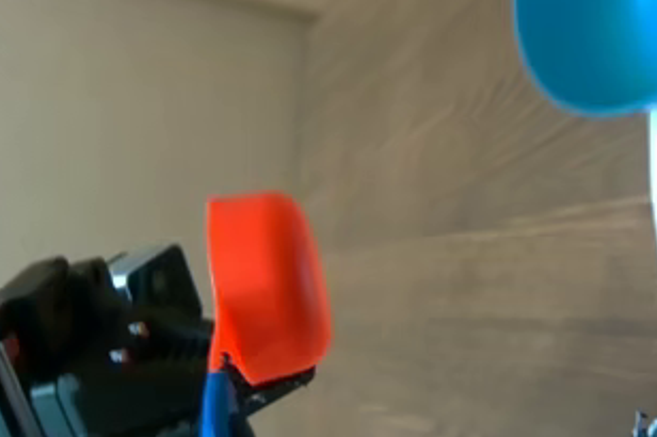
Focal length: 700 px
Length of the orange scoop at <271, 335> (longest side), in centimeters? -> 5.7 cm
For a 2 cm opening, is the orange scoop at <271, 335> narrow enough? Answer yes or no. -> No
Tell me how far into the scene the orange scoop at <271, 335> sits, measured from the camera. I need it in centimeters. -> 20.4 cm
